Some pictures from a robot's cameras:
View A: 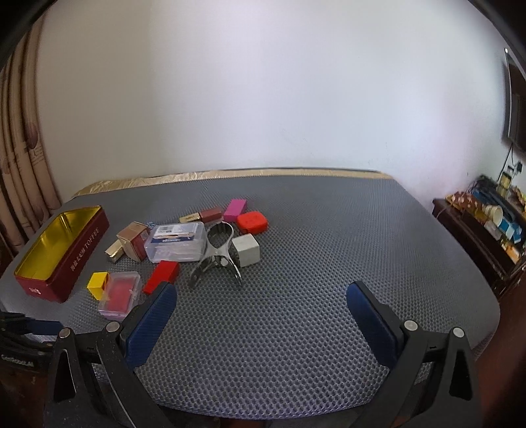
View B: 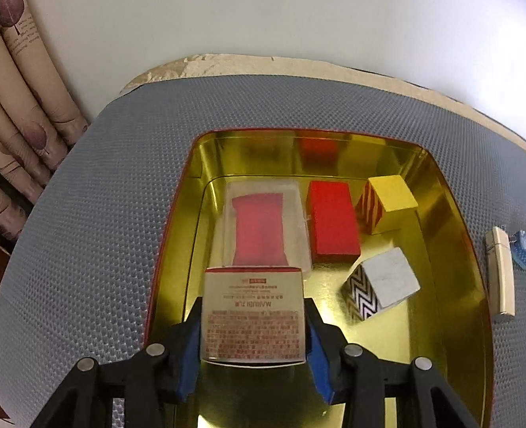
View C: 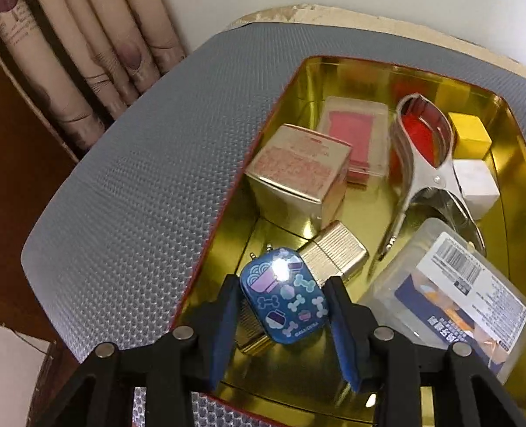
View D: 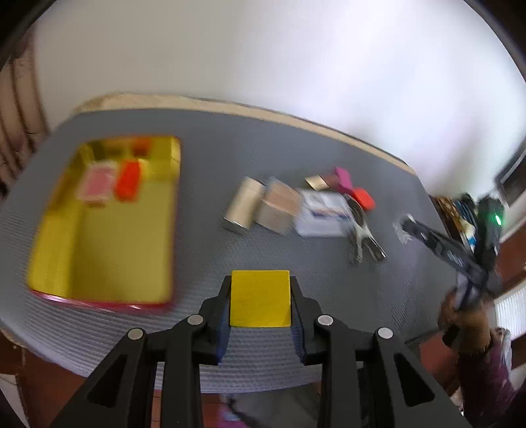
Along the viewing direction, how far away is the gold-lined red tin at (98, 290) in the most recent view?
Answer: The gold-lined red tin at (98, 290) in the most recent view has a depth from the camera of 19 centimeters.
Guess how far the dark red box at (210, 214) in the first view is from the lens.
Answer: From where the picture was taken, the dark red box at (210, 214) in the first view is about 38 centimeters away.
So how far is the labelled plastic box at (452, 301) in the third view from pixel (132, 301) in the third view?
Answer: distance from the labelled plastic box at (452, 301) in the third view to pixel (132, 301) in the third view is roughly 20 centimeters
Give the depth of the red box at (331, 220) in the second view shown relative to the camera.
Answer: The camera is separated from the red box at (331, 220) in the second view shown by 17 centimeters.
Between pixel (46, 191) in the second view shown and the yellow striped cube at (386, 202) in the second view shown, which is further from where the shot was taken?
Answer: Of the yellow striped cube at (386, 202) in the second view shown and pixel (46, 191) in the second view shown, the one sitting further away is pixel (46, 191) in the second view shown.
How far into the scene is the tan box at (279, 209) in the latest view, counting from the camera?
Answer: By my estimate, the tan box at (279, 209) in the latest view is 27 centimeters from the camera.
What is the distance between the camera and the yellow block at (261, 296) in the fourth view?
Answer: The photo places the yellow block at (261, 296) in the fourth view at a depth of 10 centimeters.
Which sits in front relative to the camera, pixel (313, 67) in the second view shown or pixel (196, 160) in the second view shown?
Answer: Of pixel (196, 160) in the second view shown and pixel (313, 67) in the second view shown, the one nearer the lens is pixel (196, 160) in the second view shown.
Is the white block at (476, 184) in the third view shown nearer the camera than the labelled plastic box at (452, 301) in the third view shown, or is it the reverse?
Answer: Of the white block at (476, 184) in the third view shown and the labelled plastic box at (452, 301) in the third view shown, the lower depth value goes to the labelled plastic box.
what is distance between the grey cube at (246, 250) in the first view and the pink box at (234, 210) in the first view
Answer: A straight line from the grey cube at (246, 250) in the first view to the pink box at (234, 210) in the first view would be 13 centimeters long.
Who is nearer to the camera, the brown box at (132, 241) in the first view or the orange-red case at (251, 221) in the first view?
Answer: Of the brown box at (132, 241) in the first view and the orange-red case at (251, 221) in the first view, nearest the camera position is the brown box.
